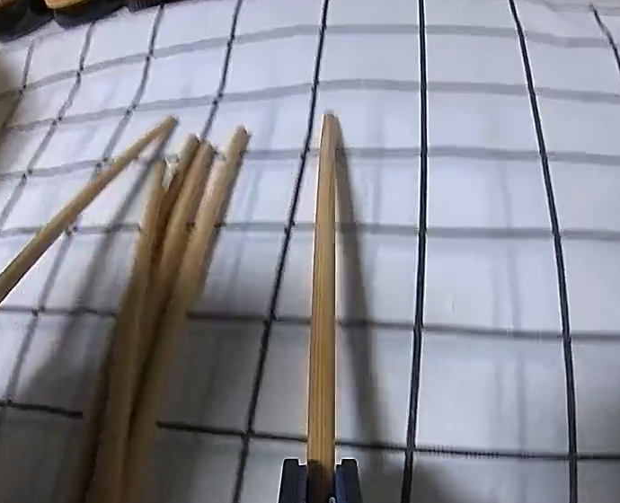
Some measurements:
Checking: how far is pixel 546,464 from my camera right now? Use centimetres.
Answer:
Maybe 13.4 cm.
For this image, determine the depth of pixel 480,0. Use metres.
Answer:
Roughly 0.256 m from the viewpoint.
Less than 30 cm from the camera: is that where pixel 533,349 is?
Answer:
Yes.
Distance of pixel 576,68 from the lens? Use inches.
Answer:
8.8 in or so.
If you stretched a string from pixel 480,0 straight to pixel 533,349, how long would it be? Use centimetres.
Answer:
About 19.0 cm.
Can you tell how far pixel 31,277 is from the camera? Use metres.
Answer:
About 0.208 m.
